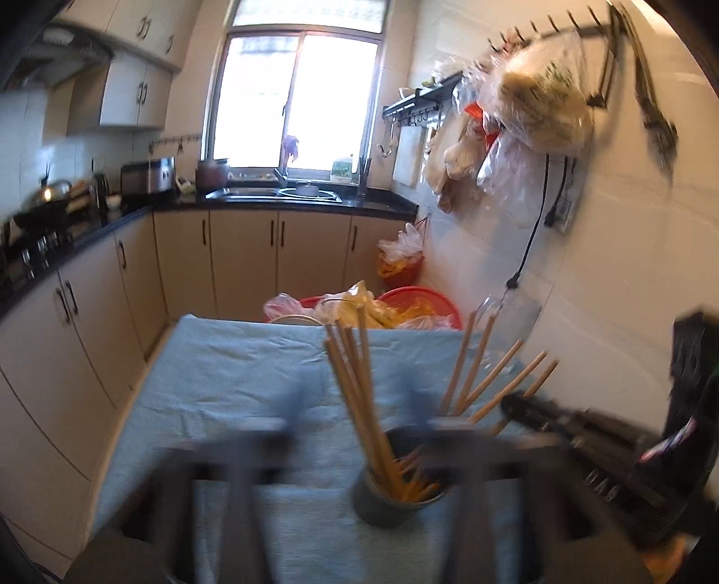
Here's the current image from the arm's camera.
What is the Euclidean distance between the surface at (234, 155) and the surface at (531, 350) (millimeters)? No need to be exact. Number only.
2007
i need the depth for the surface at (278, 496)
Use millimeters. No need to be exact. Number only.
233
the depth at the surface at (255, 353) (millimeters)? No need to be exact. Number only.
428
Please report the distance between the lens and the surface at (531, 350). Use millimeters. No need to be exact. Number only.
603
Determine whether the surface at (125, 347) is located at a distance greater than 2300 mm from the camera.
No.
